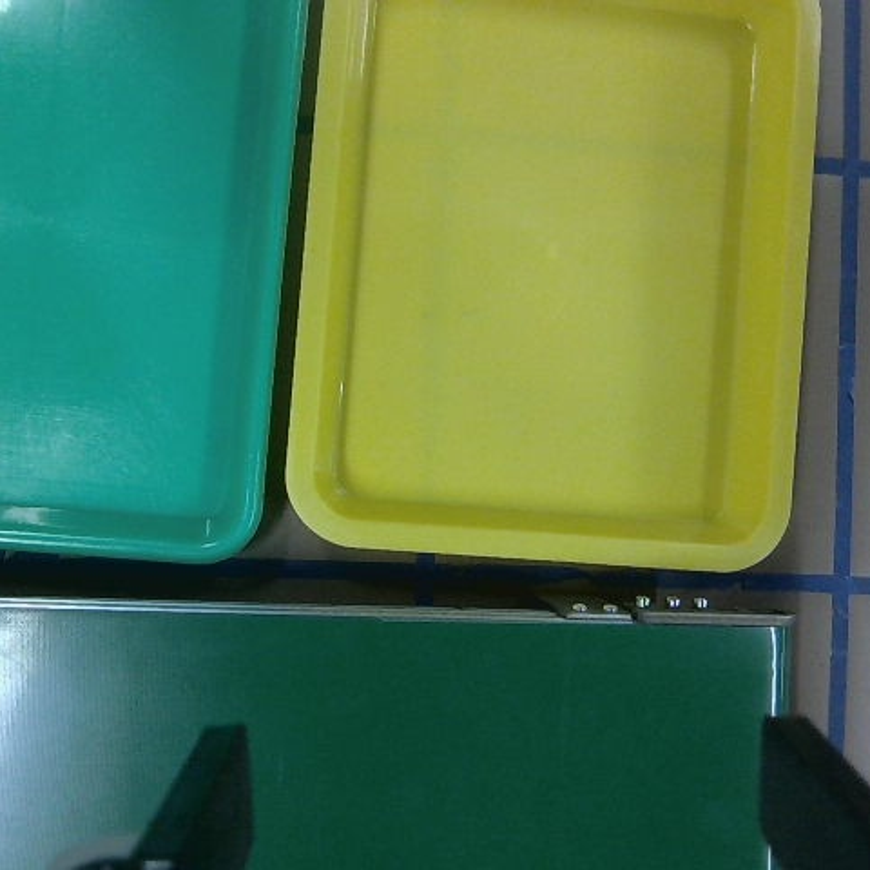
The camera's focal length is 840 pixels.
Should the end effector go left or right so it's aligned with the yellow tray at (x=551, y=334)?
Right, no doubt.
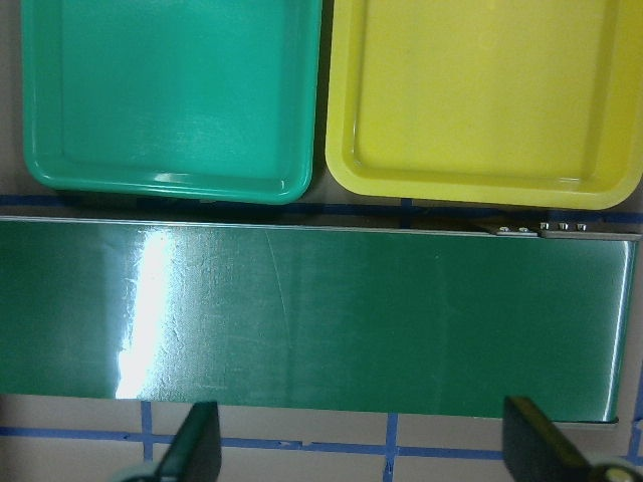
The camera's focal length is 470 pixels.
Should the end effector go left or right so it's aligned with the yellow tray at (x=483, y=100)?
Right, no doubt.
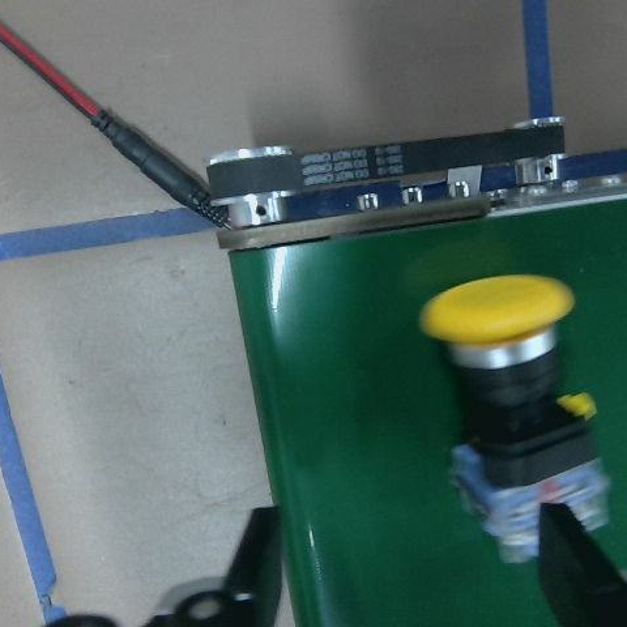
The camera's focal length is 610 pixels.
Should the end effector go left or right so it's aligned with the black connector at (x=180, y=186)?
Left, no doubt.
